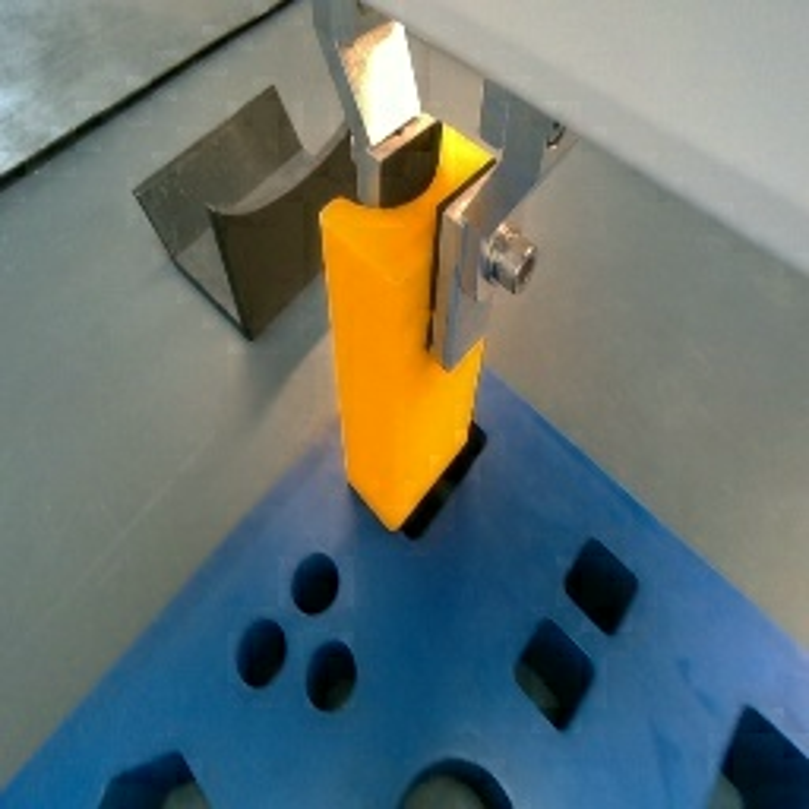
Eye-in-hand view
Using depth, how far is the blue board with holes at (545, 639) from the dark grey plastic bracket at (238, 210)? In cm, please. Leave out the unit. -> 21.2
